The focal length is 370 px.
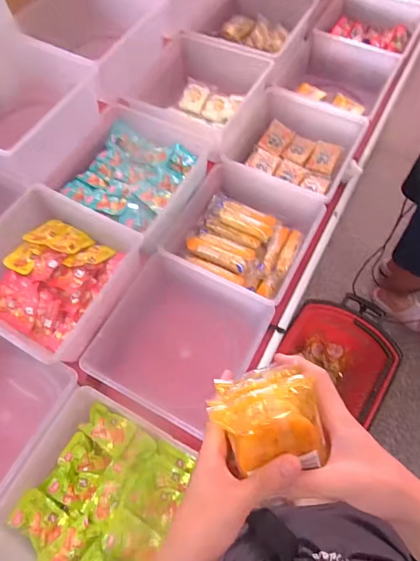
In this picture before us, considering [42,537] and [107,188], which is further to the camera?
[107,188]

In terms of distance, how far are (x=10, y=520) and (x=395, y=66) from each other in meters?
1.42

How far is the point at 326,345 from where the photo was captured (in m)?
1.42

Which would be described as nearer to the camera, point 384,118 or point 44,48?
point 44,48

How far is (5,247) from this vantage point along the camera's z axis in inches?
31.24

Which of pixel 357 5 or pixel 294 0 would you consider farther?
pixel 357 5

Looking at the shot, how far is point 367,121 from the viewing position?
3.085 feet

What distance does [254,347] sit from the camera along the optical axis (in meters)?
0.74

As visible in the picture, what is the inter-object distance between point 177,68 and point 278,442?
1.04m

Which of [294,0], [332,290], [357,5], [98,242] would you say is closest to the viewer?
[98,242]

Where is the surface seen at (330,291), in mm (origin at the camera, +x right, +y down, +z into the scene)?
(592, 54, 1792)

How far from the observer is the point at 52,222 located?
2.792 feet

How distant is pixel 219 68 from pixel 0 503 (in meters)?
1.16

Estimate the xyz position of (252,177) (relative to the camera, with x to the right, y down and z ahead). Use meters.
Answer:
(0.107, -0.261, 0.929)

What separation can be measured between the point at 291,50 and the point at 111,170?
633 mm

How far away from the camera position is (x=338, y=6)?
123.4cm

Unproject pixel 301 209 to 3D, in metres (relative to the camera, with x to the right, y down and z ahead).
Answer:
(0.224, -0.173, 0.899)

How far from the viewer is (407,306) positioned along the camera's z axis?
1528 millimetres

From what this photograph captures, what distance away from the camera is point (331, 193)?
0.89 m

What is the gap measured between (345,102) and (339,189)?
0.26m

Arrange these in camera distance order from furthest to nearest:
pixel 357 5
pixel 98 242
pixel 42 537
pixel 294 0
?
pixel 357 5
pixel 294 0
pixel 98 242
pixel 42 537

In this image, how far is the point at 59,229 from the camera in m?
0.84

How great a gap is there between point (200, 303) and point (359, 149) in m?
0.66
